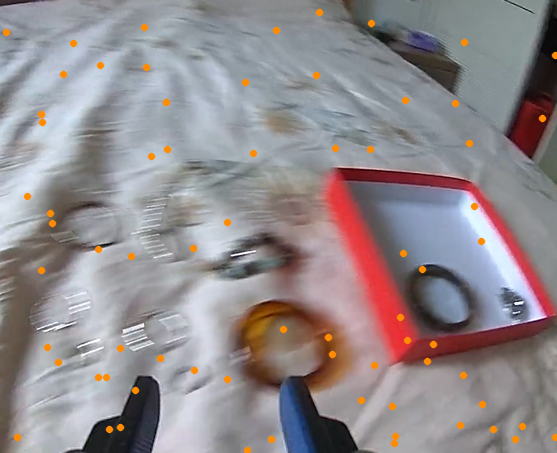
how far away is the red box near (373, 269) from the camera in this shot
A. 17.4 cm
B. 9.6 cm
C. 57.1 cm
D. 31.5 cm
D
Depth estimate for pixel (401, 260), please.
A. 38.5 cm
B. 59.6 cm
A
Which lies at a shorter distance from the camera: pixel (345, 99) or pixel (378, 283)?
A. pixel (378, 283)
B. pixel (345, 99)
A
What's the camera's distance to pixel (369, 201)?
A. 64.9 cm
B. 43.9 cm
B
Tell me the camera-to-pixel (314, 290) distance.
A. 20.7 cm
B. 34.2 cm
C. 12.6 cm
B
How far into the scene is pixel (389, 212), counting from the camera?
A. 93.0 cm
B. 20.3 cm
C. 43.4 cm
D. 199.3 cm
C
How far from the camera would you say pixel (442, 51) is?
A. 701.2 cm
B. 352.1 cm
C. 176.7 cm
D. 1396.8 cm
C
